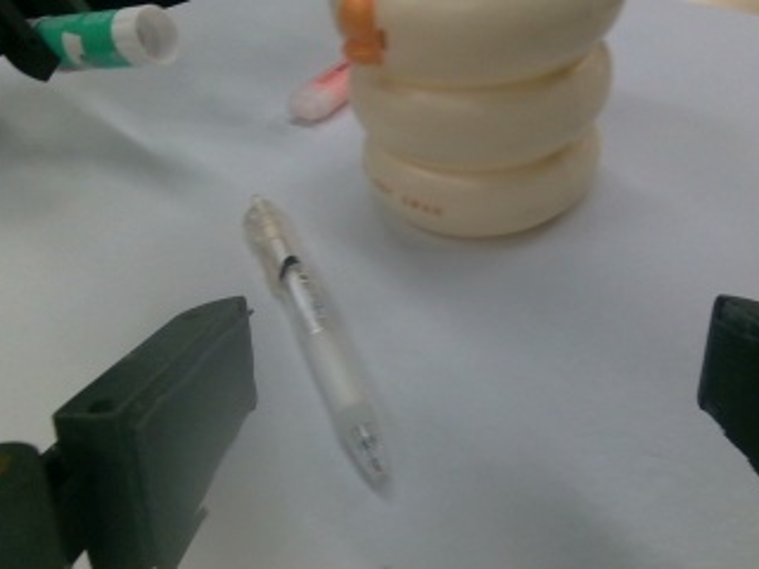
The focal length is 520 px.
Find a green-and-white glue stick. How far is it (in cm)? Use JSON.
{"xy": [115, 39], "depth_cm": 22.9}
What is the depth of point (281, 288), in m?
0.196
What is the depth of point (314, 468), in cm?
15.1
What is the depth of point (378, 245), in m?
0.217
